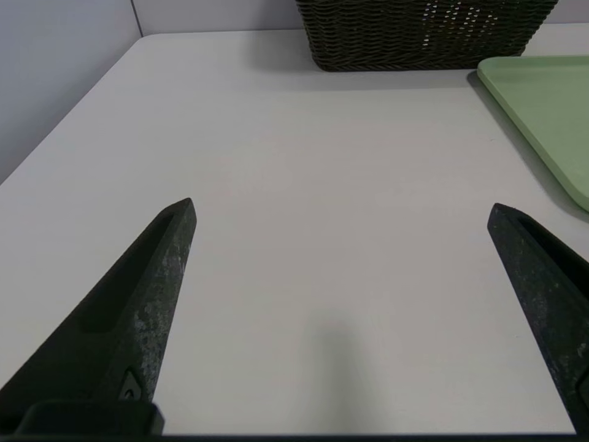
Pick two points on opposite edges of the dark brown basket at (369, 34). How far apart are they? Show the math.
True size ≈ 23.6 cm
Opposite edges: (307, 35), (532, 35)
Apparent size = 532 - 307 = 225 px
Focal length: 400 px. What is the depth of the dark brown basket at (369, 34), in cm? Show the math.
Distance from the camera = focal length * true size / apparent size = 400 * 23.6 / 225 = 42.0 cm
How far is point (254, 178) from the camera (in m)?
0.301
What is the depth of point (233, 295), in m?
0.221
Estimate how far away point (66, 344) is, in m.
0.071
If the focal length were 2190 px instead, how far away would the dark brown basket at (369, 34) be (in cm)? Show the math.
Distance from the camera = focal length * true size / apparent size = 2190 * 23.6 / 225 = 229.7 cm
